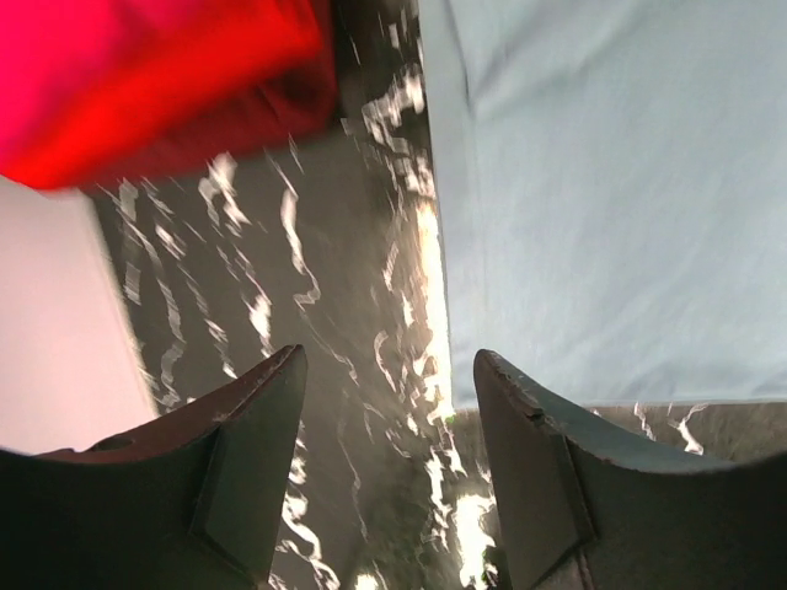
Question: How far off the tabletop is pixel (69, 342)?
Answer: ~0.018 m

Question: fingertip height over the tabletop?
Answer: ~0.144 m

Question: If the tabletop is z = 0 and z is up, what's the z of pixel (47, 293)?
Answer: ~0.018 m

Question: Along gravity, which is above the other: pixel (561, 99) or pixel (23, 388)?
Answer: pixel (23, 388)

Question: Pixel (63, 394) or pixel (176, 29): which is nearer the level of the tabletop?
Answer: pixel (63, 394)

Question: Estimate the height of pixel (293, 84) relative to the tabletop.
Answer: ~0.029 m

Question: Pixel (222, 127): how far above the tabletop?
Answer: ~0.035 m

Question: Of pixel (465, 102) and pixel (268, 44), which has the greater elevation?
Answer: pixel (268, 44)

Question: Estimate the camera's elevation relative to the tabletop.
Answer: ~0.274 m

